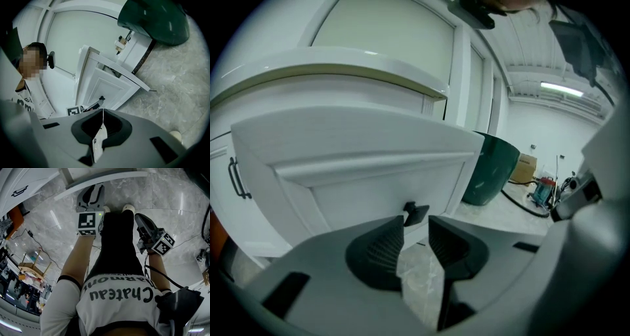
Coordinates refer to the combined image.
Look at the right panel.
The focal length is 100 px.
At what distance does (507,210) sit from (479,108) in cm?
172.6

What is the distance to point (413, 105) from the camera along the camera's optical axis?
0.878 feet

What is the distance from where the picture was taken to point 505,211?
2.719ft

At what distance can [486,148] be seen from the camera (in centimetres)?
57.1

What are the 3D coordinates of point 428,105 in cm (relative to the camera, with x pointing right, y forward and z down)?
(2.9, 29.7, -20.6)

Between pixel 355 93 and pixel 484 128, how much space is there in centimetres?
199.8

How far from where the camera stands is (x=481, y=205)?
88.9 centimetres

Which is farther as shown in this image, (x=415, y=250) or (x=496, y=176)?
(x=496, y=176)

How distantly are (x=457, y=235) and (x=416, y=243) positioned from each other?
599 mm

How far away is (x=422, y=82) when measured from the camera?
214 mm

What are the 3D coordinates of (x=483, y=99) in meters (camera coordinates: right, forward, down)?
(1.173, 1.437, -1.276)

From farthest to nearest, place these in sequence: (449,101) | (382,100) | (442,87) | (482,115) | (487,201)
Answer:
(482,115), (449,101), (487,201), (442,87), (382,100)

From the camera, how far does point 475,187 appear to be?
80.6 centimetres

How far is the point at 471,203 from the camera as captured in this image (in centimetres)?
90.9

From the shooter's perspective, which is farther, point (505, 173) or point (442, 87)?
point (505, 173)

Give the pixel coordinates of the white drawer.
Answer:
[367, 177]

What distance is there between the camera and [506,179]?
0.637m

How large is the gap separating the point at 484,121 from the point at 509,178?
1.365 metres
